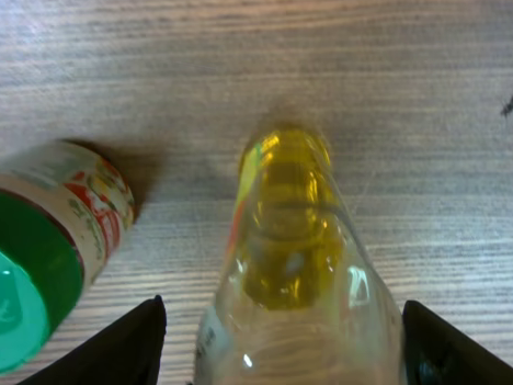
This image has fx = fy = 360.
gripper centering move for the jar ... left: 8.6 centimetres, up: 1.0 centimetres
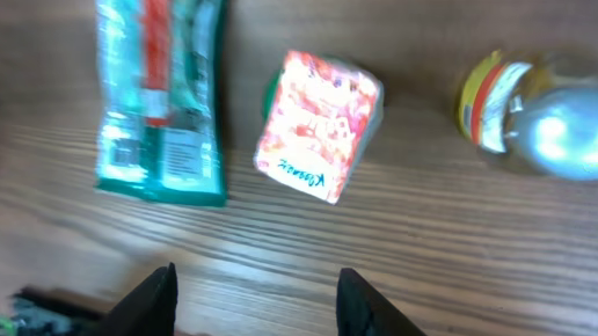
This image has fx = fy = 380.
gripper centering move for the bottle ... right: 9.6 centimetres, up: 3.0 centimetres
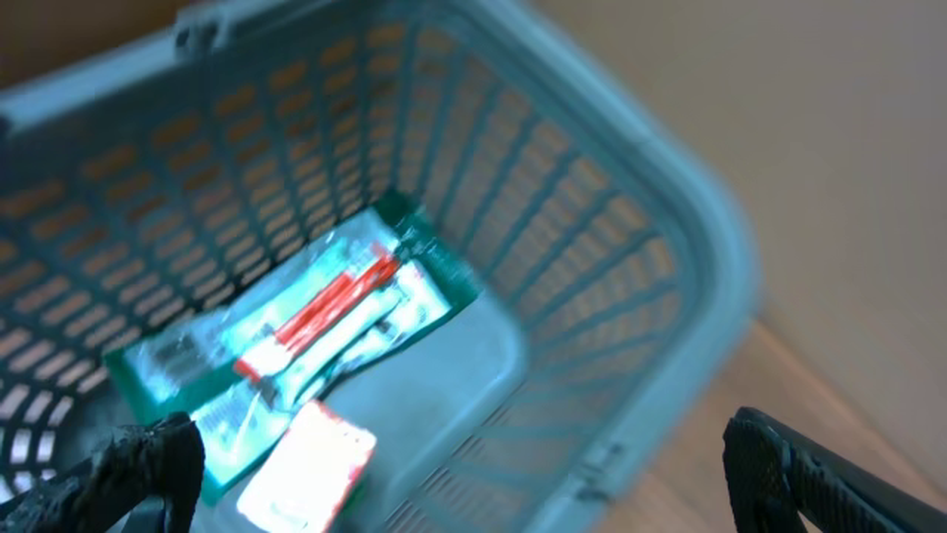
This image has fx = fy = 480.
gripper centering move for the basket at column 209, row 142 ... left: 15.6 centimetres, up: 1.5 centimetres
